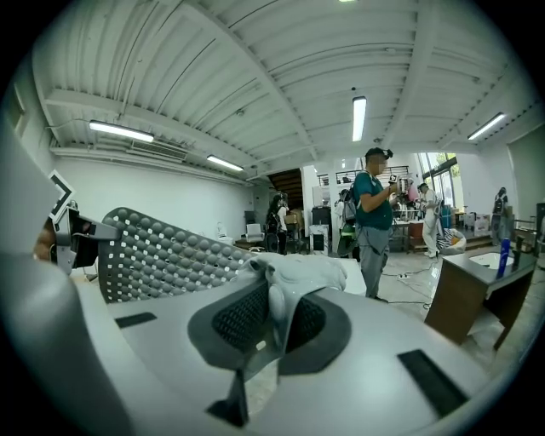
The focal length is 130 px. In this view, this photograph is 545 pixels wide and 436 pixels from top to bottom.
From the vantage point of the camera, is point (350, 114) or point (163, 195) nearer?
point (350, 114)

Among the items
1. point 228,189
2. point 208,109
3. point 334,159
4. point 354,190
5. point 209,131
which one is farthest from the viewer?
point 228,189

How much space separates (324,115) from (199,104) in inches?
82.27

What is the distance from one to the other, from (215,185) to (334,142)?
3.896m

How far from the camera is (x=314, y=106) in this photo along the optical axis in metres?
1.664

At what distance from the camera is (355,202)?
1.155 m

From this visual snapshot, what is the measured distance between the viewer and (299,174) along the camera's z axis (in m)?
4.485

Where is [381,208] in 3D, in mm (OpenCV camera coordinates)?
(983, -68, 943)

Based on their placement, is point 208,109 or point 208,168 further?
point 208,168

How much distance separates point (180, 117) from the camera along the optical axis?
62.36 inches

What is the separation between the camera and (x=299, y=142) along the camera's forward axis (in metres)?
2.873

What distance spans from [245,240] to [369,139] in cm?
503.8

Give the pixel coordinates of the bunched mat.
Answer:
(290, 277)

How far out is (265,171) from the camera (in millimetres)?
4304

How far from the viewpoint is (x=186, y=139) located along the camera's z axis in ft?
7.209

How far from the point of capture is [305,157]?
11.747ft

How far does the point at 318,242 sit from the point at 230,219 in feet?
10.732

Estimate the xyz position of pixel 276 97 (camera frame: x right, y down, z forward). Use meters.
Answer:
(0.066, -1.591, 1.358)

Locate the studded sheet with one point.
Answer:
(157, 256)
